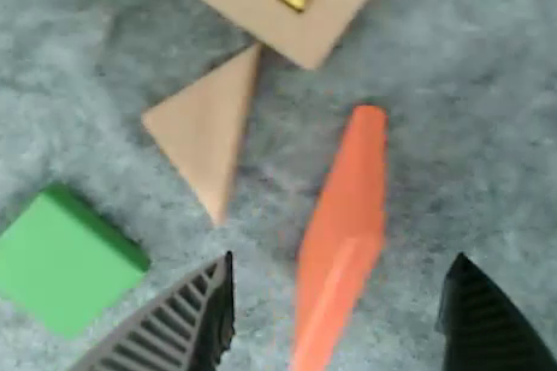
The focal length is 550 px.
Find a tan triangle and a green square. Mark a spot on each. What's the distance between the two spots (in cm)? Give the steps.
Tan triangle: pixel (196, 125), depth ≈ 13.2 cm
Green square: pixel (60, 261), depth ≈ 15.2 cm
Offset in the image plane ≈ 5.4 cm
Depth offset = 15.2 − 13.2 = 2.0 cm
Distance = √(offset in the image plane² + depth offset²) = √(5.4² + 2.0²) = 5.8 cm
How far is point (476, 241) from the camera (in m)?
0.152
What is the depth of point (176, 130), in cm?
13.3
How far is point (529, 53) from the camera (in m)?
0.125
